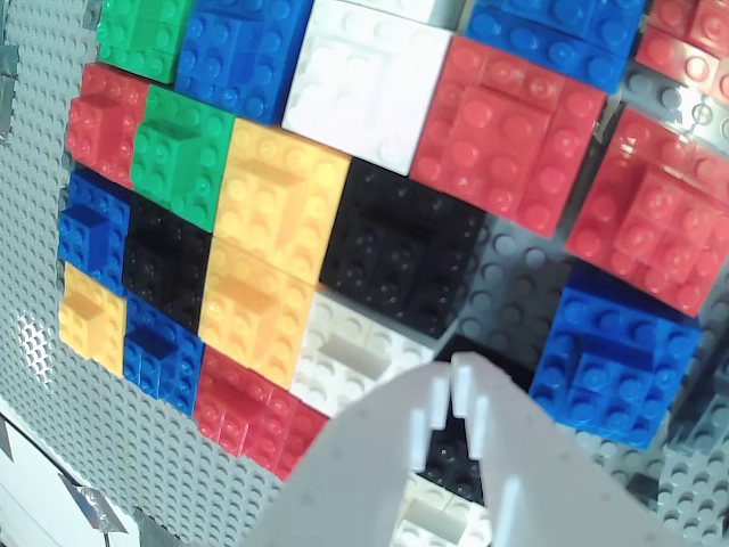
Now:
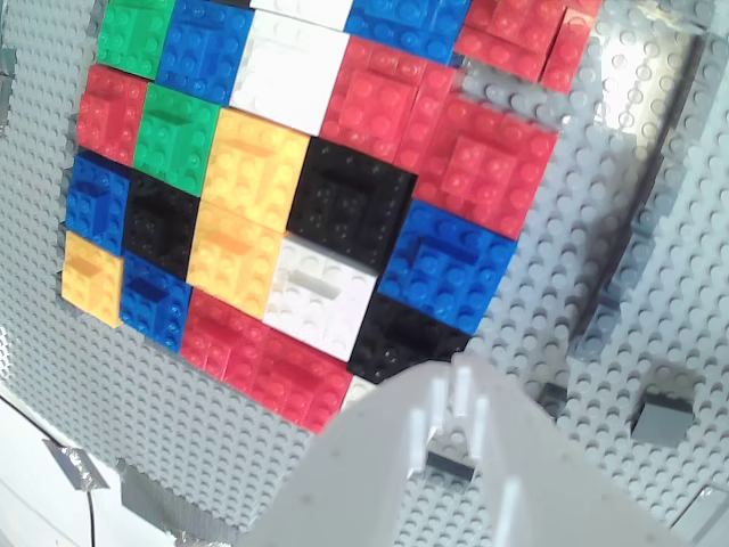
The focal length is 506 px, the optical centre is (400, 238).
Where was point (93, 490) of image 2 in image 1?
[111, 532]
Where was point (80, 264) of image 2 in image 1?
[78, 303]
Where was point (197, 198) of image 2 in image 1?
[209, 234]
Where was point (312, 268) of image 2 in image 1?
[353, 333]
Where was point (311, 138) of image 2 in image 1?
[352, 160]
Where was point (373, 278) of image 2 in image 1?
[430, 351]
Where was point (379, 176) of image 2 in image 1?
[442, 215]
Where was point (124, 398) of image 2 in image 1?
[139, 447]
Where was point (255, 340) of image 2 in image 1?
[280, 413]
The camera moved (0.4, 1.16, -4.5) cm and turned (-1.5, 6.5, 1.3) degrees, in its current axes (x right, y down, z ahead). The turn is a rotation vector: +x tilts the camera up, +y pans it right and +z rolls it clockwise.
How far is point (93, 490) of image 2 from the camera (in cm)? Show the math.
In image 1: (111, 532)
Lens distortion: too large to triangulate
Depth by eye: about 28.6 cm
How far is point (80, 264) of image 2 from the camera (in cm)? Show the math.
In image 1: (78, 303)
Lens distortion: too large to triangulate
Depth by eye: about 19.6 cm
